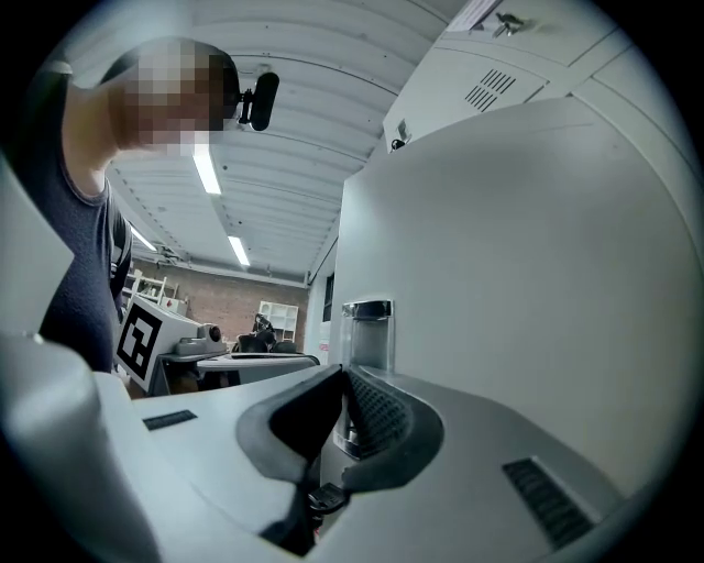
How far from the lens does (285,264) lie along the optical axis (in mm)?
4002

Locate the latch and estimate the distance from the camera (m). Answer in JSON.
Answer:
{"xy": [366, 331], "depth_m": 0.114}

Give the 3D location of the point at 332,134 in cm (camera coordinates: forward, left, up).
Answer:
(124.9, 15.4, 139.6)

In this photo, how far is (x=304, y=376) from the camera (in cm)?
8.9

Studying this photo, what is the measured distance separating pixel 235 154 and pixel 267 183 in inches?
20.12

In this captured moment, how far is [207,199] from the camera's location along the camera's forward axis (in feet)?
6.017

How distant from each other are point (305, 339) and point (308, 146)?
3.752 m

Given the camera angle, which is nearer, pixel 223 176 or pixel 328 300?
pixel 223 176

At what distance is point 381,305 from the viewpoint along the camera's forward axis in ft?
0.373

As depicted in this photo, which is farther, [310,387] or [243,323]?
[243,323]

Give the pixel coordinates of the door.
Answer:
(529, 253)

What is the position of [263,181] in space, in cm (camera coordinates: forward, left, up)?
(173.5, 105.6, 125.7)

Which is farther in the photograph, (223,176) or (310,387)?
(223,176)

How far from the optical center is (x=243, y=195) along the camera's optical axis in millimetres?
1901

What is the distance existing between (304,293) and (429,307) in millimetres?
4490

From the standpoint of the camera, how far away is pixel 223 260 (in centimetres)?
364.6

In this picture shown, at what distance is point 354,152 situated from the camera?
1426 millimetres

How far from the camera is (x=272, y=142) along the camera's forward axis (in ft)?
4.182

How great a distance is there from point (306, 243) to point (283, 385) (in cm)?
324.8
